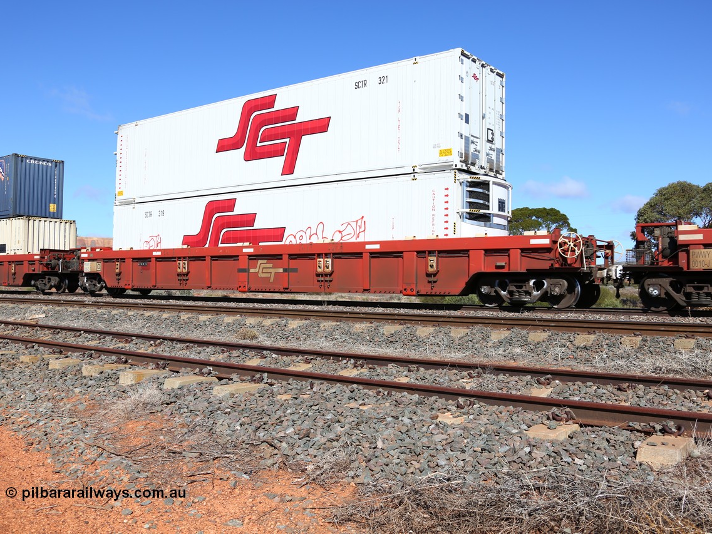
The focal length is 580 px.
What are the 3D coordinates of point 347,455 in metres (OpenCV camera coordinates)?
(-0.06, 1.33, 4.10)

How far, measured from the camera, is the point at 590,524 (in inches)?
114

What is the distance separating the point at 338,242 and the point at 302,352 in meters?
6.54

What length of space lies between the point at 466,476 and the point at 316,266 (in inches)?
442

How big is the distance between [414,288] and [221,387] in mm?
7749

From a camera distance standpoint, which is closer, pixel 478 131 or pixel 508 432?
pixel 508 432

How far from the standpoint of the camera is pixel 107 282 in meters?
19.8

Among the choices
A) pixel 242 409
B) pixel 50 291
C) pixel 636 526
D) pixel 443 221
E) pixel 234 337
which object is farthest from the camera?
pixel 50 291

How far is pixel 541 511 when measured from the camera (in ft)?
9.98

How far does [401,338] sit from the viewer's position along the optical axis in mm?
9638

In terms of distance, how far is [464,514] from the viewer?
3.12m

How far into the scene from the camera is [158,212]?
18790mm

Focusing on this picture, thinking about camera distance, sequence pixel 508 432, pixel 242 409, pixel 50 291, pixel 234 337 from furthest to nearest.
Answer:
pixel 50 291 > pixel 234 337 > pixel 242 409 > pixel 508 432

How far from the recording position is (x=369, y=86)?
1428 cm

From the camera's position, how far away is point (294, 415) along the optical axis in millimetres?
5026

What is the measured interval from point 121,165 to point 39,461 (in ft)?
57.2

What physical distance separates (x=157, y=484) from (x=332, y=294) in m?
17.0

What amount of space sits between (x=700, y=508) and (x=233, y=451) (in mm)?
2985

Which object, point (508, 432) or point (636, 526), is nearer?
point (636, 526)

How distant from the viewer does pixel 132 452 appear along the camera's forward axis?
14.5 feet

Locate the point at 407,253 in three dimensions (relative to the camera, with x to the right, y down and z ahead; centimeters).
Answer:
(118, -31, 1314)

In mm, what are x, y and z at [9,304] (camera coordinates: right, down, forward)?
(-10589, 1147, 18122)

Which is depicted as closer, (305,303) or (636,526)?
(636,526)
